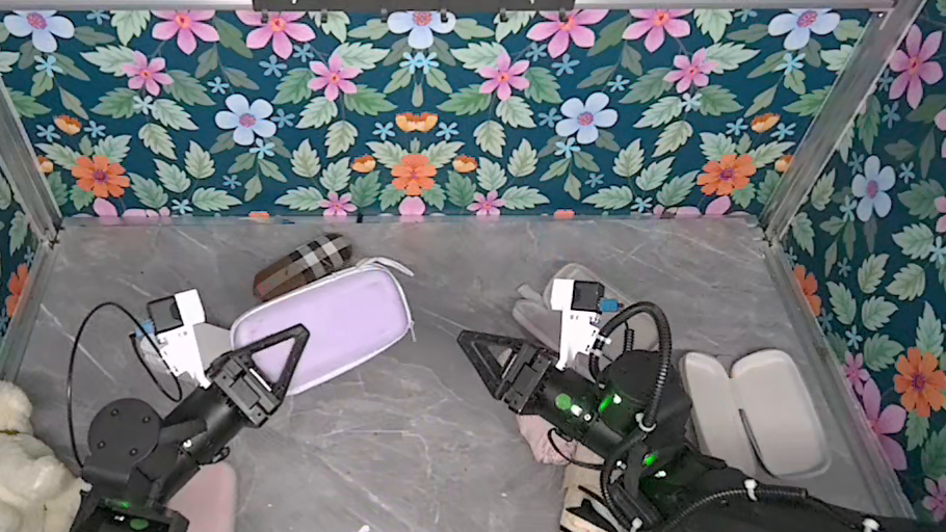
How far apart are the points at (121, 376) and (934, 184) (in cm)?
106.8
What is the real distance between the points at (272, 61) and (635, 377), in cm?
66.7
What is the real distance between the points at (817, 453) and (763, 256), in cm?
37.7
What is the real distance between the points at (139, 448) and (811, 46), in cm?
100.1
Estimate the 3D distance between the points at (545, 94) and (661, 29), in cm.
17.1
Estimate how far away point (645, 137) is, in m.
1.150
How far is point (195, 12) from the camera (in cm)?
98.8
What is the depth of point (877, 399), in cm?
103.8
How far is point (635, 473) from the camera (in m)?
0.669
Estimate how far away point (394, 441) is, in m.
0.983
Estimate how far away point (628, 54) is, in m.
1.038
